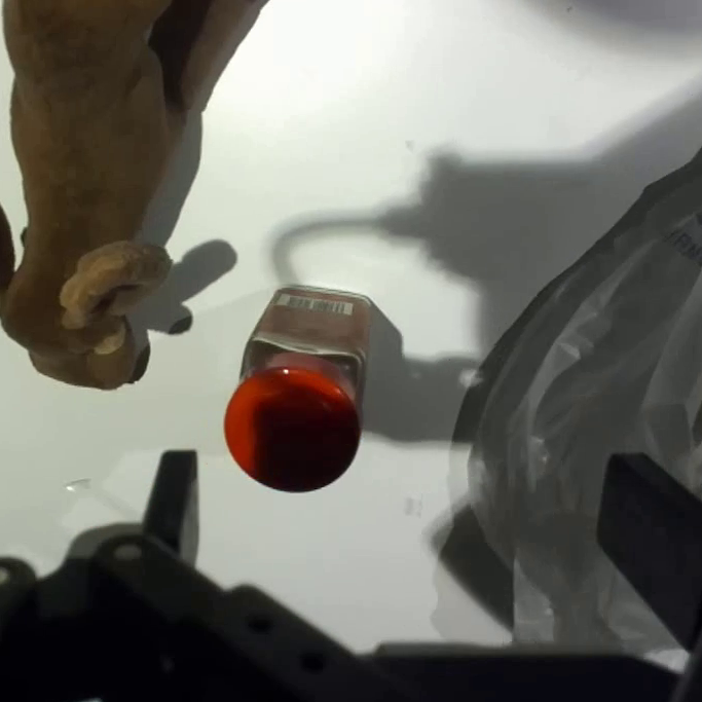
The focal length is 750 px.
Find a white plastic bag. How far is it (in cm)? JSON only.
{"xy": [679, 284], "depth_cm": 26.3}
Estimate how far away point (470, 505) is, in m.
0.356
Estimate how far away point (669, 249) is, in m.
0.274
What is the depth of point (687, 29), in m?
0.273
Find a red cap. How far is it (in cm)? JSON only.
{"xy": [291, 414], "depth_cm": 23.8}
